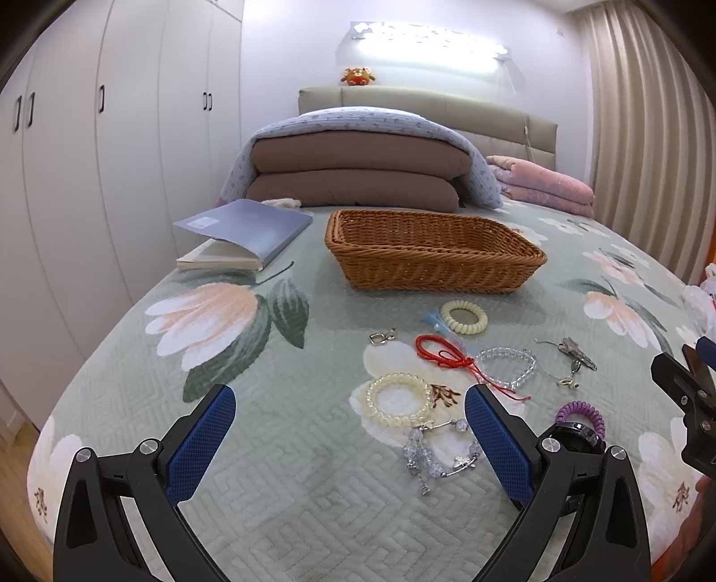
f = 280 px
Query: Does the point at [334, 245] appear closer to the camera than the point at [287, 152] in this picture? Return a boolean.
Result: True
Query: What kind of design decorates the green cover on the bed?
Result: It has large pale flowers with leaves.
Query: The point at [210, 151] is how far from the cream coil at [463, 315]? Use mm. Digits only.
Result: 1787
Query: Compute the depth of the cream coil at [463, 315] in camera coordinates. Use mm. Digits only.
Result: 291
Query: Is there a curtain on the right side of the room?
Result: Yes, a beige curtain hangs on the right.
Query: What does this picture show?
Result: A gripper's view of a bed with a wicker basket, a notebook, and an assortment of bracelets, hair ties and other small accessories laid out on it, with folded bedding behind.
